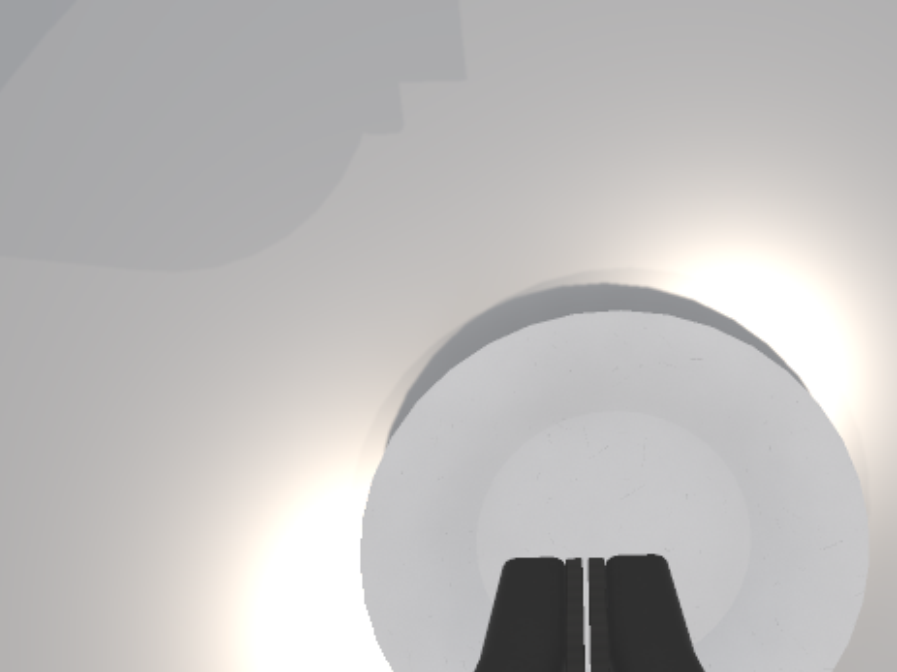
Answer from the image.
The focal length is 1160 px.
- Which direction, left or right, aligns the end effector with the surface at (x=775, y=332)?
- Right!
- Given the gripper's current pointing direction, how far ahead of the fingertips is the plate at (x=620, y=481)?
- 17.4 cm or so.
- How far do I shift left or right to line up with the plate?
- Around 1.3 cm to the right.
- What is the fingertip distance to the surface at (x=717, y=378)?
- Approximately 18.5 cm.
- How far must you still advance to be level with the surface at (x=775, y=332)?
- Around 18.9 cm forward.
